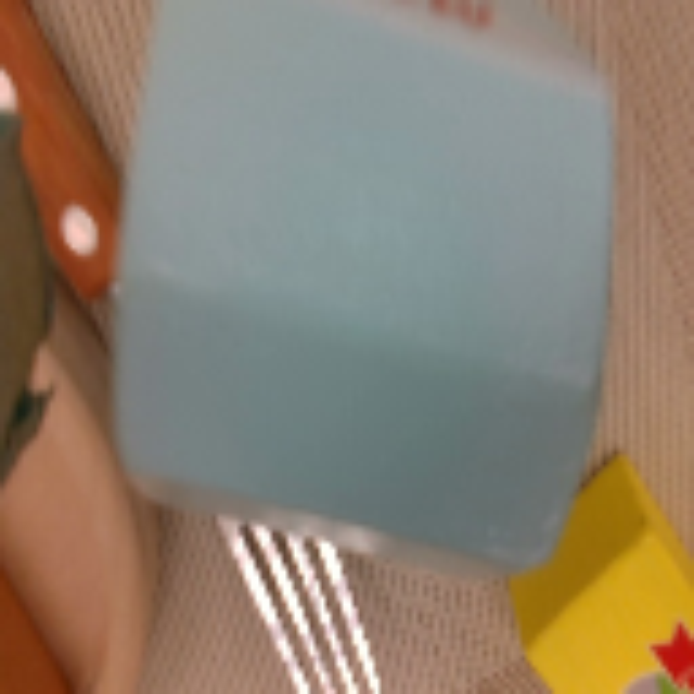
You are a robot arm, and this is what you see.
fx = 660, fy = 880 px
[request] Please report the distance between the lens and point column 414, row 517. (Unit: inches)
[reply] Estimated at 3.2 in.
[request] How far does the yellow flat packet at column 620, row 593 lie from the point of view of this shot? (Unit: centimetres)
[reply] That's 14.5 cm.
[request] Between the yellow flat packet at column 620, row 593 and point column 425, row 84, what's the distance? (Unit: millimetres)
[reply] 105 mm
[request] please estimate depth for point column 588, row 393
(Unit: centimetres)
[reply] Point column 588, row 393 sits about 7.7 cm away.
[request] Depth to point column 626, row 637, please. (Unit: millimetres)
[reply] Point column 626, row 637 sits about 149 mm away.
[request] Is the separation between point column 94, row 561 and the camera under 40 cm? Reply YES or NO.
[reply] YES
